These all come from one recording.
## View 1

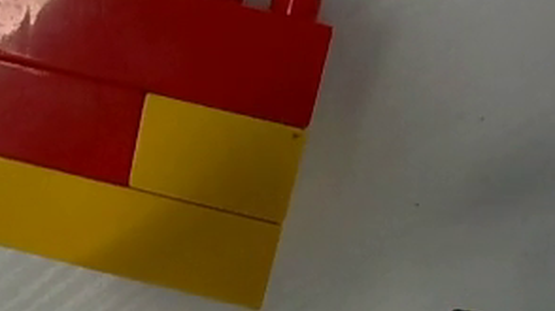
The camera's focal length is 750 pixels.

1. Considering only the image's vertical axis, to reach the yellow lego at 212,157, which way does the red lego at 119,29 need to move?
down
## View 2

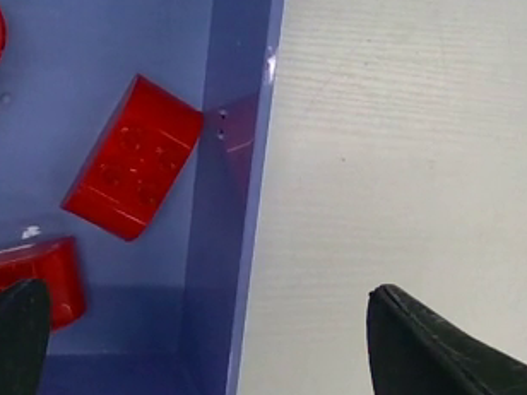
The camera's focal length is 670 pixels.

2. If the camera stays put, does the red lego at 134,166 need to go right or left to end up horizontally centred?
right
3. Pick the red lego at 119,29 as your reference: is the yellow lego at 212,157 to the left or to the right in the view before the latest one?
right
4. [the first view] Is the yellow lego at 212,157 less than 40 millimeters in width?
yes
